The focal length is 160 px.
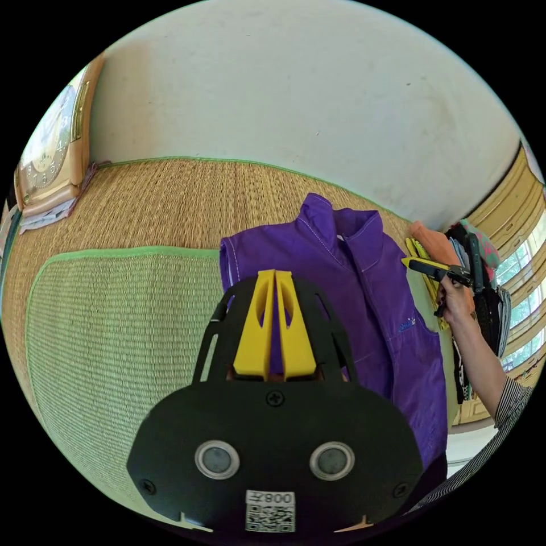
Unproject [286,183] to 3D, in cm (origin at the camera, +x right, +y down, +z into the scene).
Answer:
(2.3, -20.1, 30.5)

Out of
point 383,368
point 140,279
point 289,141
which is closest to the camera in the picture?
point 140,279

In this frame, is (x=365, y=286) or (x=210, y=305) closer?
(x=210, y=305)

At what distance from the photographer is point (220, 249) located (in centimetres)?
19.2

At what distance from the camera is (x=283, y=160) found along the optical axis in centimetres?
30.9

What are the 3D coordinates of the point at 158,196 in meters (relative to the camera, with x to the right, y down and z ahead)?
(-0.187, -0.131, 0.194)

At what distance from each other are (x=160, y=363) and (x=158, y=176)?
302mm

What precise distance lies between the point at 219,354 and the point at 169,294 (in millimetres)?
127

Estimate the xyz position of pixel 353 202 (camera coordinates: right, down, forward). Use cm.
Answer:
(21.8, -21.4, 38.7)

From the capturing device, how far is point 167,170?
0.22 metres

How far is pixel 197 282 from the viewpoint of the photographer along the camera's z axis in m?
0.17

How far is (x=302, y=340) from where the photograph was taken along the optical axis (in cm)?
7.3

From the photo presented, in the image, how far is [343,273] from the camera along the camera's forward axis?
0.23 metres

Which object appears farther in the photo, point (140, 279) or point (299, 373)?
point (140, 279)

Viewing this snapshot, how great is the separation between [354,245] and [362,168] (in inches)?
10.68

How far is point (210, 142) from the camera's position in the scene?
23.7 cm

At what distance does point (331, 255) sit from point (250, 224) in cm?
13.2

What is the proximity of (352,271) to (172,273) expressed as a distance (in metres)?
0.26

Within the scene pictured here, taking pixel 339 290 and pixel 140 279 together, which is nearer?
pixel 140 279

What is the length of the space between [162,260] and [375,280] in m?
0.31

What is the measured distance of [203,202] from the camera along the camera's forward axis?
21.9cm

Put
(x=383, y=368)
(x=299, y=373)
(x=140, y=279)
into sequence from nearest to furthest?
(x=299, y=373)
(x=140, y=279)
(x=383, y=368)

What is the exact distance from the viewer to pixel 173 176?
0.711 ft
